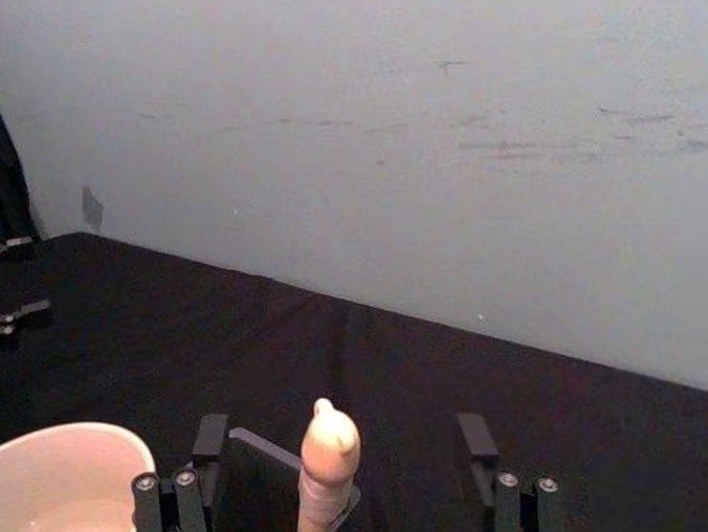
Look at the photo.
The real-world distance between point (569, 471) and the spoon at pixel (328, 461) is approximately 23.0 centimetres.
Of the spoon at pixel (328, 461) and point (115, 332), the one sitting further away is point (115, 332).
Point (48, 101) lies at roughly 75.6 centimetres from the camera.
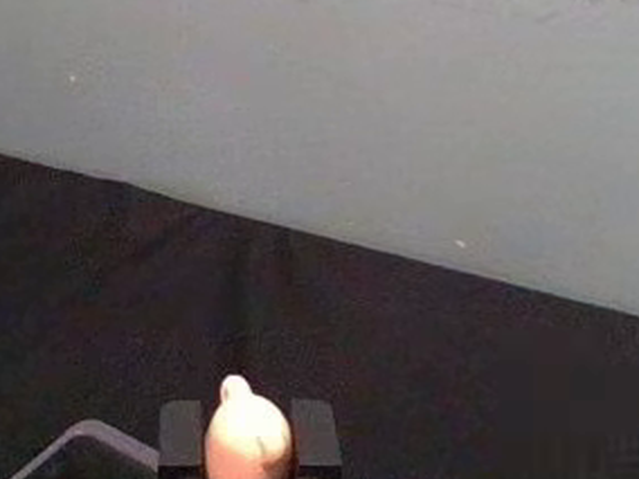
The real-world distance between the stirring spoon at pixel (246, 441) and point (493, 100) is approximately 31.4 centimetres.
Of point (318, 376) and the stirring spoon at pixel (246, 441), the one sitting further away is point (318, 376).
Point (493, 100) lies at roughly 43.4 centimetres from the camera.
